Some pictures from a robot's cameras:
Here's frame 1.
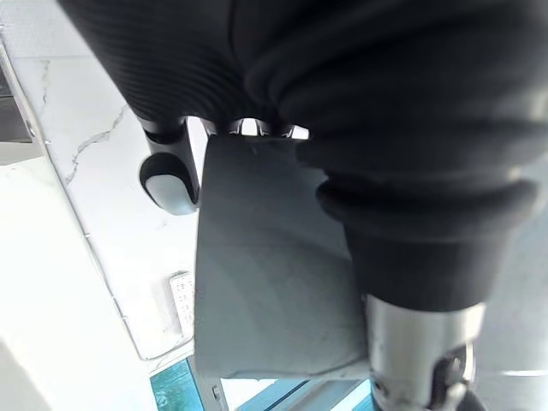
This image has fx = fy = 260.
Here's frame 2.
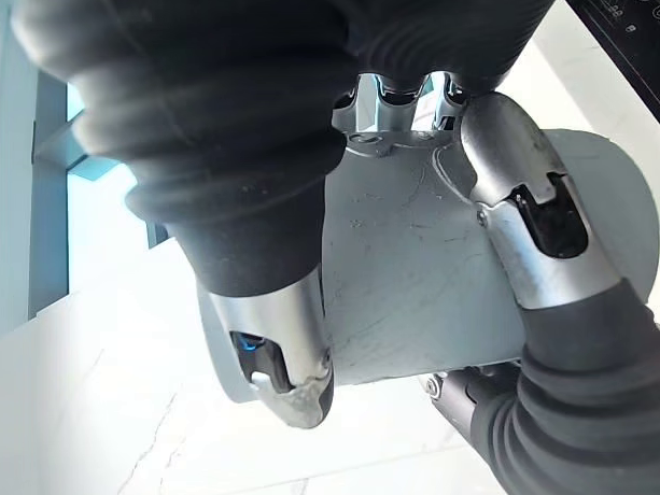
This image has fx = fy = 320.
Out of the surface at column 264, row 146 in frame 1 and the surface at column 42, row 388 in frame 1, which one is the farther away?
the surface at column 42, row 388 in frame 1
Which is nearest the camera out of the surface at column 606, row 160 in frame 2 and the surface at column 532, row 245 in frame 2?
the surface at column 532, row 245 in frame 2
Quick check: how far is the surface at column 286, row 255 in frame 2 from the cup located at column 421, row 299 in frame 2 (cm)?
4.6 cm
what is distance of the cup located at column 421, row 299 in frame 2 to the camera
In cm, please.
9.2 cm
